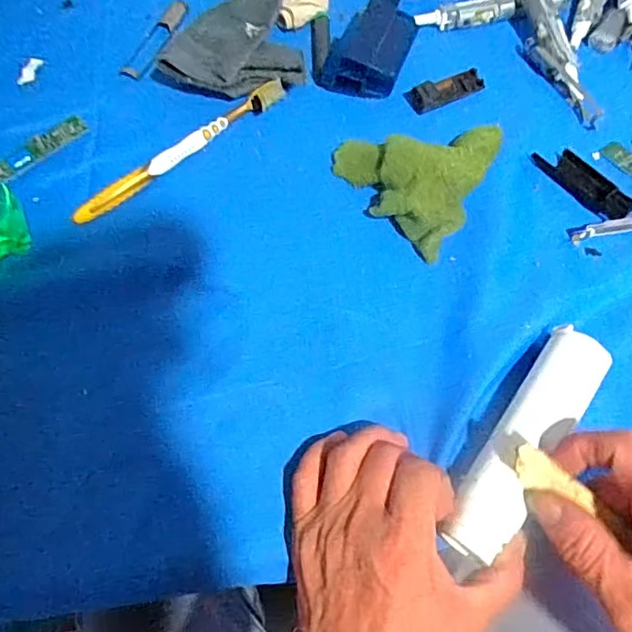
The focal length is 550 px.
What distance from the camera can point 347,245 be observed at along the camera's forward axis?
0.38 metres

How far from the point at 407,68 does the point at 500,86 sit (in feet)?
0.24

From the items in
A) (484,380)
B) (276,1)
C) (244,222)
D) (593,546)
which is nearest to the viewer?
(593,546)

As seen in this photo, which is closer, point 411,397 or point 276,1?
point 411,397

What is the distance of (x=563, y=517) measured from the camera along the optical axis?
26.0 centimetres

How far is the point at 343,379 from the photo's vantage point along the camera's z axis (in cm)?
34.2

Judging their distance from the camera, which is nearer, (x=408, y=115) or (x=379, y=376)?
(x=379, y=376)

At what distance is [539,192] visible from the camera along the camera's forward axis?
15.36 inches

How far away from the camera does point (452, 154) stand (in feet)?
1.21

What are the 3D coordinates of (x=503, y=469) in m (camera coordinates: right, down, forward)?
(0.096, 0.079, 0.283)

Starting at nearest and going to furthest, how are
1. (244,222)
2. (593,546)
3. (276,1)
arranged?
(593,546) → (244,222) → (276,1)

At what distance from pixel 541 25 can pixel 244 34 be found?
23.1 centimetres

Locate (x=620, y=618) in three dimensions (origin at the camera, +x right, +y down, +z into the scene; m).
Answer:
(0.129, 0.129, 0.235)

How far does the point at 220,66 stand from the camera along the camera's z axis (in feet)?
1.37

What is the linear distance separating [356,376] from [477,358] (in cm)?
7.4

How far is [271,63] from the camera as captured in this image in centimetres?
42.7

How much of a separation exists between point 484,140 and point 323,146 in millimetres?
116

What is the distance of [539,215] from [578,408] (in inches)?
5.63

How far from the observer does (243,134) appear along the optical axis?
1.371 ft

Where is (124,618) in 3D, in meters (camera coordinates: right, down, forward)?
(-0.139, 0.219, 0.400)

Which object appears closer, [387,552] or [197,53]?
[387,552]

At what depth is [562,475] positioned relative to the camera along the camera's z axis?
10.81 inches

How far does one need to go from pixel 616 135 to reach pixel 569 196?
71mm
